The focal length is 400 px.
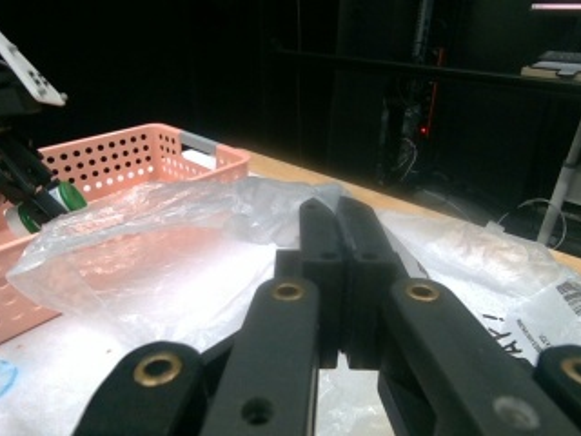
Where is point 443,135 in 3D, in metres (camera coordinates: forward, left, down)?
(1.964, -0.773, -0.416)

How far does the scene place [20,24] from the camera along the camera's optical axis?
0.972 metres

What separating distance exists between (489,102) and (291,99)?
0.874 meters

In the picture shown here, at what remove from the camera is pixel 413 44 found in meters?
1.932

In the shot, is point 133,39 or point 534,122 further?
point 534,122

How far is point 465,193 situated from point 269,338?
79.97 inches

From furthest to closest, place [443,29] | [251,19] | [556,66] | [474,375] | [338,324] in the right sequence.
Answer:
[443,29]
[251,19]
[556,66]
[338,324]
[474,375]

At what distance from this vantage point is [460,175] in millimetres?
1917

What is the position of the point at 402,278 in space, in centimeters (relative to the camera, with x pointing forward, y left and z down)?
(7.8, -2.2, 1.2)

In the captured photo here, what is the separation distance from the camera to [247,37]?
1.468 metres

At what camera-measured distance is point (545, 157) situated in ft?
4.938

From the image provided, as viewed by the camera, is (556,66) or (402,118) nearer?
(556,66)

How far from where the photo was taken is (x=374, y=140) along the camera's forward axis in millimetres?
1775

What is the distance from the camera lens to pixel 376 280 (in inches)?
3.12

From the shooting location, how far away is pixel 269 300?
71 mm

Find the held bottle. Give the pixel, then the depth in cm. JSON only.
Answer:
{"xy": [28, 217], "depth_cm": 33.7}

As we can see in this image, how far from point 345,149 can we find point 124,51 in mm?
907

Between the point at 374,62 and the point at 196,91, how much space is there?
26.97 inches
